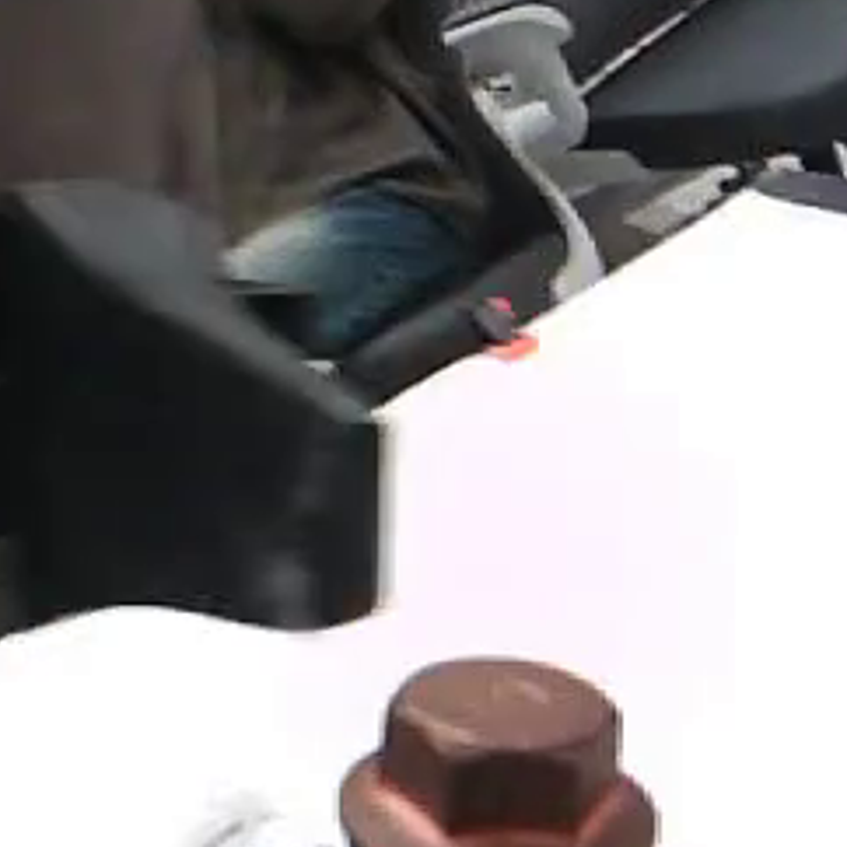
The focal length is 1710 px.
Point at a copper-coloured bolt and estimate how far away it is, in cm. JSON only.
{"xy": [498, 792], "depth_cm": 10.1}
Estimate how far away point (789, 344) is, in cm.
61.9
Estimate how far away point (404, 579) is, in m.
0.594
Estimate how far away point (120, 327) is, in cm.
18.3
